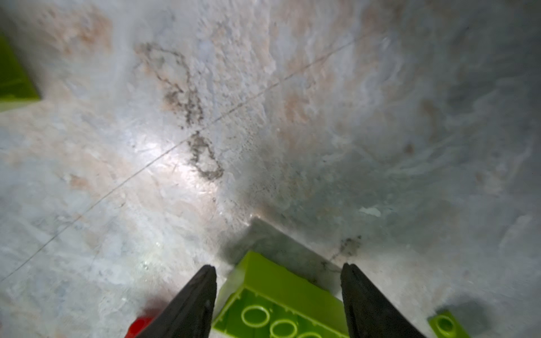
Depth reading at the spot at pixel 386,318 (meters)? Round it.

0.06

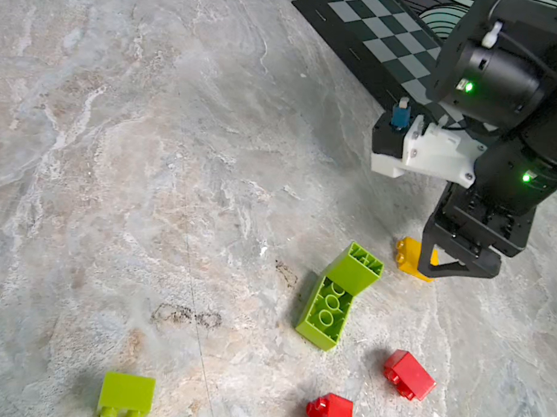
Depth reading at the spot at pixel 420,378 (meters)? Round it.

0.34

